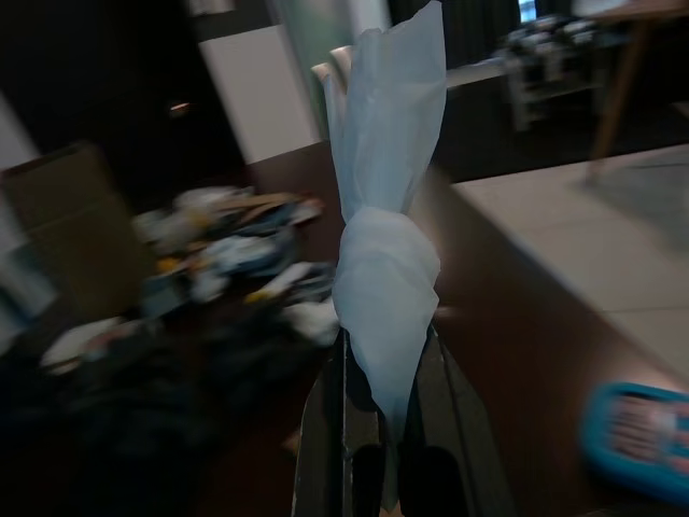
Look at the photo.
> What's the z-distance of point column 262, row 198 from the camera?
a) 745 millimetres
b) 1570 millimetres
a)
> distance from camera to the translucent plastic bag seen at column 388, row 215?
a) 211 millimetres
b) 96 millimetres
b)
> Can you tell how far point column 219, row 436 is from the camera?
a) 488 millimetres
b) 323 millimetres
b)
> Which is farther out, point column 421, row 82 or point column 364, row 399?
a) point column 364, row 399
b) point column 421, row 82
b)
> Estimate depth: point column 426, row 54.
a) 76 millimetres
b) 112 millimetres
b)
> Length of the straight line joining the translucent plastic bag seen at column 388, row 215 and point column 421, row 82?
a) 13 millimetres
b) 22 millimetres
c) 69 millimetres
d) 39 millimetres
d)
> please estimate depth for point column 528, row 494
a) 517 millimetres
b) 239 millimetres
c) 110 millimetres
b)
> Could you estimate how far point column 231, row 386 is from the camera?
a) 82 millimetres
b) 728 millimetres
c) 169 millimetres
d) 351 millimetres
d)
